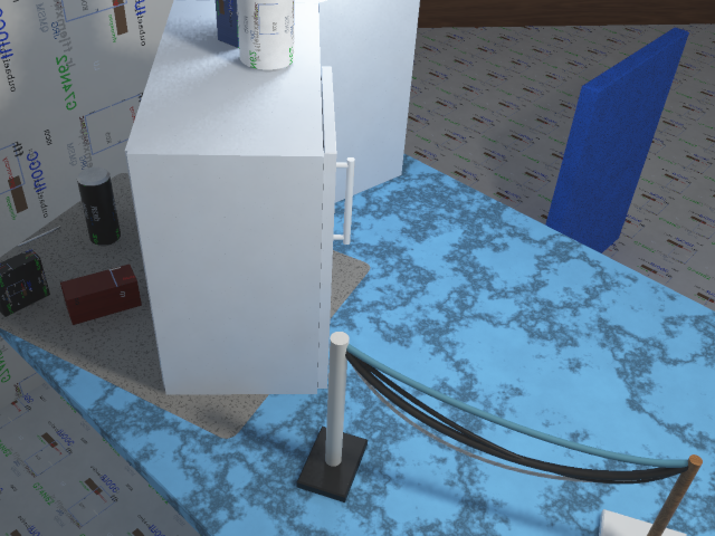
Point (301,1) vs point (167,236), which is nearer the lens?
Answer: point (167,236)
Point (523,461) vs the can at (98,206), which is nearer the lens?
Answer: point (523,461)
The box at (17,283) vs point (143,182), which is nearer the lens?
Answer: point (143,182)
